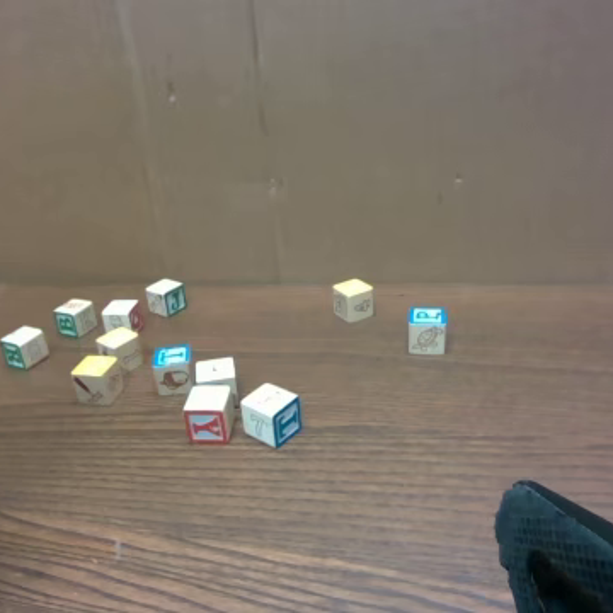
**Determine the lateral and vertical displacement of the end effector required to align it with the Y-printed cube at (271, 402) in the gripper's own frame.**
right: 2.4 cm / down: 15.2 cm

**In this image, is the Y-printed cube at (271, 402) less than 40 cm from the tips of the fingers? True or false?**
true

